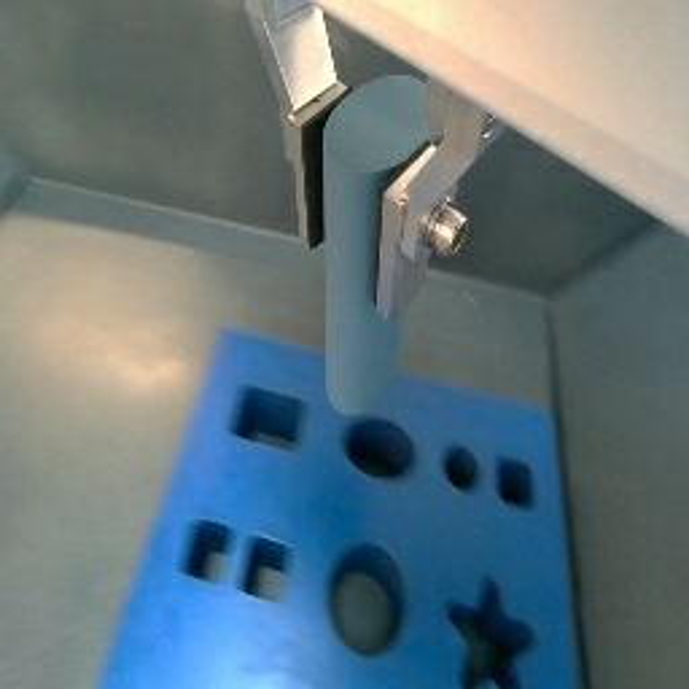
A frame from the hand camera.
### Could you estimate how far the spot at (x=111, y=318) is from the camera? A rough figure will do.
Around 36 centimetres.

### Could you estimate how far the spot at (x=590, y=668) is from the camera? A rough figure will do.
Around 25 centimetres.

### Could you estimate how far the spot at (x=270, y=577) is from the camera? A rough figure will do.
Around 27 centimetres.

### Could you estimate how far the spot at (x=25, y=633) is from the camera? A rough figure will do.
Around 25 centimetres.

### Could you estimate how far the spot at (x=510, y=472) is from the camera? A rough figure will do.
Around 27 centimetres.

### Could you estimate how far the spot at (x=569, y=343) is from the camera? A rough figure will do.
Around 35 centimetres.

